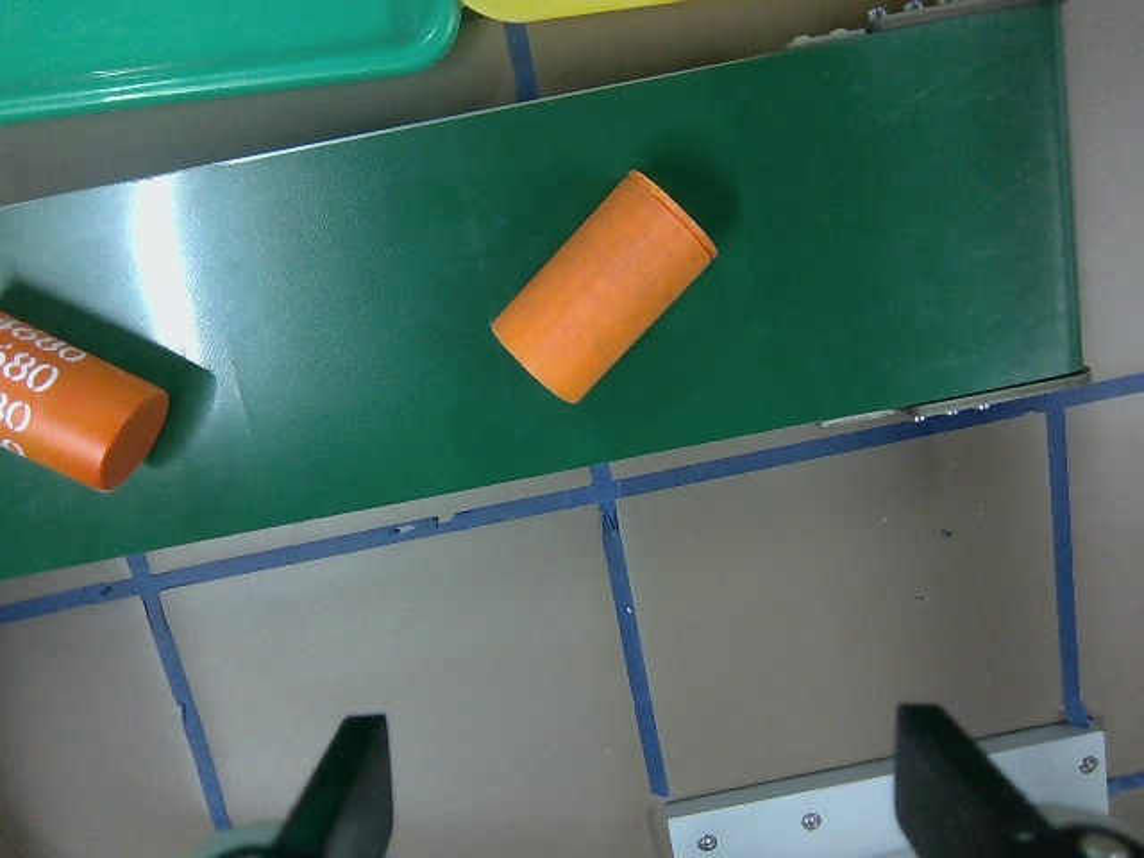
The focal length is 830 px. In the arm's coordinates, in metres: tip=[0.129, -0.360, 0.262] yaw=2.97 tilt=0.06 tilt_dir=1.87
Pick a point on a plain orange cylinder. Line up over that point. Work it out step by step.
Plain orange cylinder: at (633, 258)
Going straight down, the gripper lands at: (585, 456)
Gap right in the picture: about 0.017 m
Gap up in the picture: about 0.095 m
Picture right, in the arm's axes = (cos(yaw), sin(yaw)) = (cos(2.97), sin(2.97)) = (-0.985, 0.171)
Picture up, in the arm's axes = (-sin(yaw), cos(yaw)) = (-0.171, -0.985)
Move = gap right * picture right + gap up * picture up = 0.017 * (-0.985, 0.171) + 0.095 * (-0.171, -0.985) = (-0.033, -0.091) m
New position = tip + move = (0.129, -0.360) + (-0.033, -0.091) = (0.096, -0.451) m
Distance to move = sqrt((-0.033)^2 + (-0.091)^2) = 0.097 m
Lined up before the move (within 0.02 m)? 0.097 >= 0.02, so no
